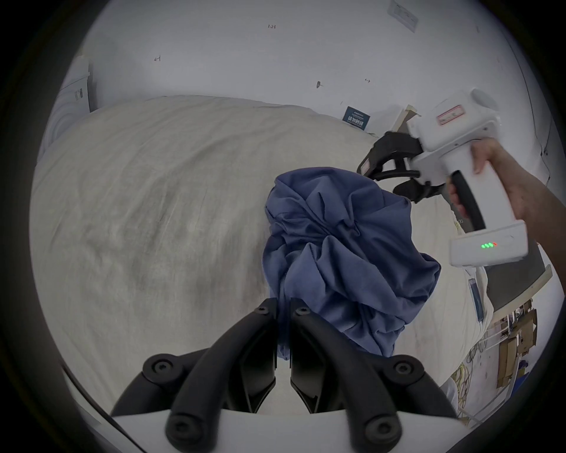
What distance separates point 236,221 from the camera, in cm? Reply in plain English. Along the camera's viewing axis, point 236,221 is 21.5 cm out.
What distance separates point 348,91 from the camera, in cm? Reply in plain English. Along the camera's viewing axis, point 348,91 is 72.6 cm out.
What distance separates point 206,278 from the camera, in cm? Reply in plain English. Along the camera's viewing axis, point 206,278 is 16.2 cm out.
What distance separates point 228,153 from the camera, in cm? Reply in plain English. Along the camera's viewing axis, point 228,153 is 30.0 cm out.
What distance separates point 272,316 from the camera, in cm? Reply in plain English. Along the camera's viewing axis, point 272,316 is 8.4 cm out.
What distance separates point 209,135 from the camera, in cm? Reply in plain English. Along the camera's viewing axis, point 209,135 is 33.1 cm out.
